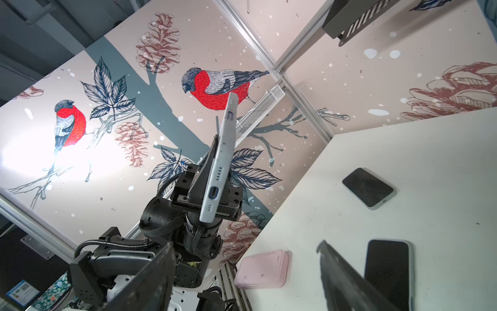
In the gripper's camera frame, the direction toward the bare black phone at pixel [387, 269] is down.
